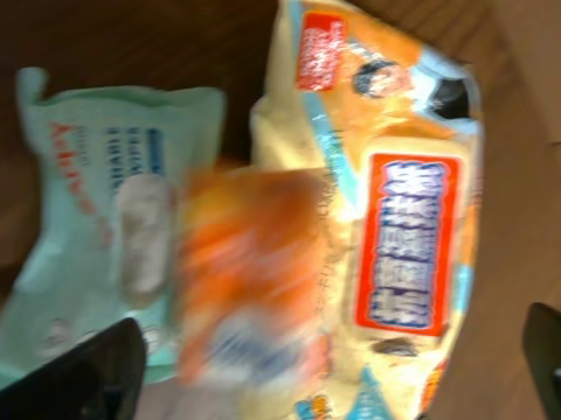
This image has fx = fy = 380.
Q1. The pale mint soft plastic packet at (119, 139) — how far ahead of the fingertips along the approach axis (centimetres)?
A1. Something like 5.6 cm.

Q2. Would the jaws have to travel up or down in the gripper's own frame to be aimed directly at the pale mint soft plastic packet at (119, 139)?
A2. Go up.

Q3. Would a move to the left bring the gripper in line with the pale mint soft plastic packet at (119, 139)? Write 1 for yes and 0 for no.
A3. 1

